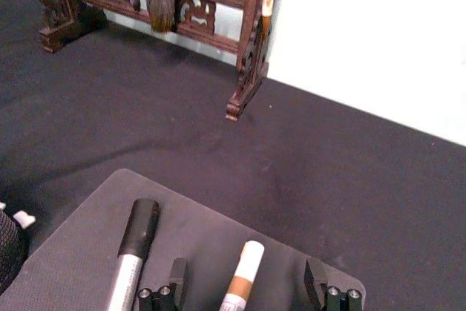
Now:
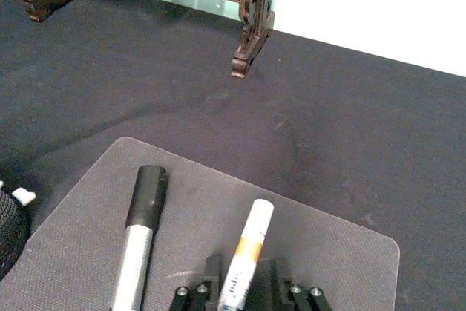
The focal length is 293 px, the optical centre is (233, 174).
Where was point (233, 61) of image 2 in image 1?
[227, 105]
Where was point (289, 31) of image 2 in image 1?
[281, 80]
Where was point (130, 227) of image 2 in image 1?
[123, 256]
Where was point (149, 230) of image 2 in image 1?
[139, 260]
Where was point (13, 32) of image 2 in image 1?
[27, 61]
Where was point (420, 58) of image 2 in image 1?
[394, 115]
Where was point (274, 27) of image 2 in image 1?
[268, 75]
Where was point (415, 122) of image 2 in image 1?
[386, 174]
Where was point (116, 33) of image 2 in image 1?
[122, 69]
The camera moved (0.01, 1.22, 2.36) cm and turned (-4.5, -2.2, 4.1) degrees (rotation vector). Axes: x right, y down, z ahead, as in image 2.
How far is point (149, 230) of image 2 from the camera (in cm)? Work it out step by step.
Match in image 1: (139, 260)
Lens distortion: small
Without the rotation = (139, 260) rotated by (4.5, 2.2, -4.1) degrees = (158, 241)
Disparity in y = 241 - 230 = 11 px
Pixels from centre = 241 - 174 = 67 px
Depth = (focal length × move down - pixels from centre × move ahead) / disparity = (293 × 1.22 - 67 × 2.36) / 11 = (357.46 - 158.12) / 11 = 199.34 / 11 = 18.1 cm
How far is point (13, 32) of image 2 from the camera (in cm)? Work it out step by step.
Match in image 1: (27, 61)
Lens distortion: small
Without the rotation = (27, 61) rotated by (4.5, 2.2, -4.1) degrees = (29, 52)
Disparity in y = 52 - 32 = 20 px
Pixels from centre = 52 - 174 = -122 px
Depth = (focal length × move down - pixels from centre × move ahead) / disparity = (293 × 1.22 - (-122) × 2.36) / 20 = (357.46 - (-287.92)) / 20 = 645.38 / 20 = 32.3 cm
